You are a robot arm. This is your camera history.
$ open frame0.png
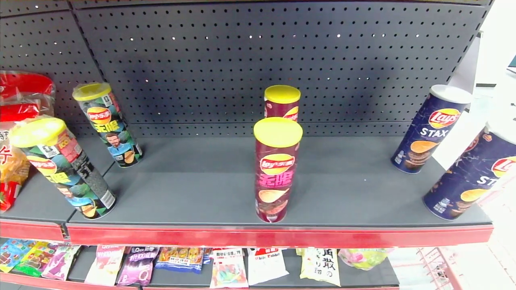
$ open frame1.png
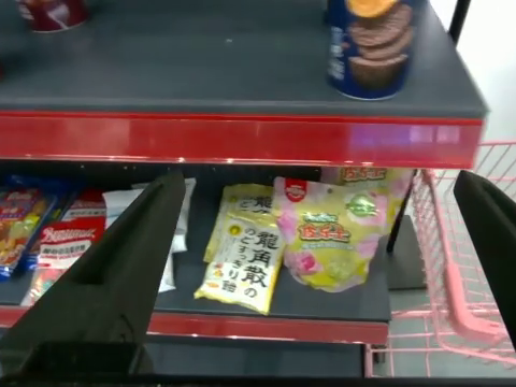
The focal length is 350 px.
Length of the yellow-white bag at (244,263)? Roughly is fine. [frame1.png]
174 millimeters.

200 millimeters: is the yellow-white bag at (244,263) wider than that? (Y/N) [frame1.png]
N.

